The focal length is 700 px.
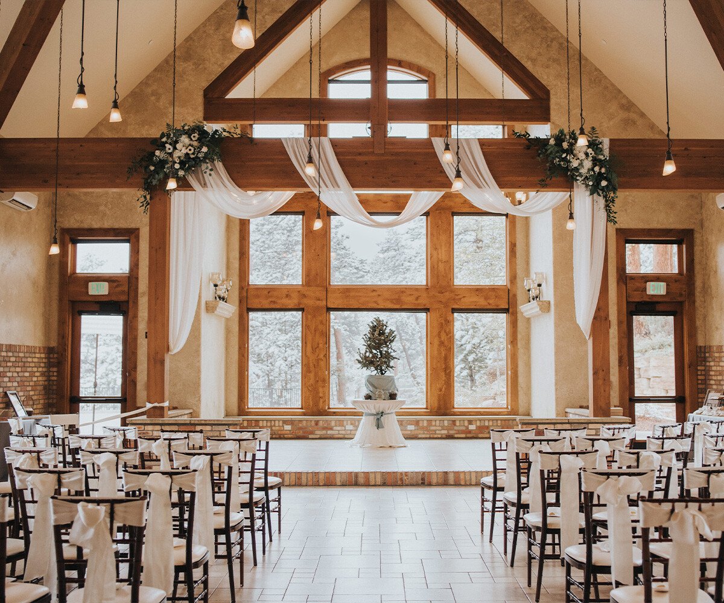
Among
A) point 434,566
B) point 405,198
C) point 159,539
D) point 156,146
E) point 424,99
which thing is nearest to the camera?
point 159,539

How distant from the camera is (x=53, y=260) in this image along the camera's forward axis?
11219mm

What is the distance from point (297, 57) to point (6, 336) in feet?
22.2

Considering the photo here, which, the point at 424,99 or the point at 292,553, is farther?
the point at 424,99

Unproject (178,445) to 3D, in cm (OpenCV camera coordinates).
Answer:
(-143, 112, 542)

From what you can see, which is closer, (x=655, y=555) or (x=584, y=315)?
(x=655, y=555)

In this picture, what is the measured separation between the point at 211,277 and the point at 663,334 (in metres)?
7.72

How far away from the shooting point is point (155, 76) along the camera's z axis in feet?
35.5

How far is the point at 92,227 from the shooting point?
11.2 metres

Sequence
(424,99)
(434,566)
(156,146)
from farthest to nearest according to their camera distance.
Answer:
(424,99) > (156,146) > (434,566)

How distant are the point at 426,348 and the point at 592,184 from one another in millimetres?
5285

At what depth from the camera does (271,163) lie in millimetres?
8672

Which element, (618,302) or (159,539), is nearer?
(159,539)

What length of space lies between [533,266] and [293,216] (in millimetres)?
4511

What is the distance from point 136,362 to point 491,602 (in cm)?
805

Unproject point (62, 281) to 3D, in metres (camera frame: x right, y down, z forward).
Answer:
(-4.83, -0.33, 11.24)

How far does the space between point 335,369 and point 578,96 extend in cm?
625

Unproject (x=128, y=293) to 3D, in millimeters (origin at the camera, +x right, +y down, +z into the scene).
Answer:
(-3775, -132, 11281)

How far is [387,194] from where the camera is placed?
42.3 ft

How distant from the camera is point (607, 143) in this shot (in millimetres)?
8641

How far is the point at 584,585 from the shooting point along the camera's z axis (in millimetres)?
4000

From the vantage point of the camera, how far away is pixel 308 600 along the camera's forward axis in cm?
445

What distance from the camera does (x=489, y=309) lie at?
1287 centimetres
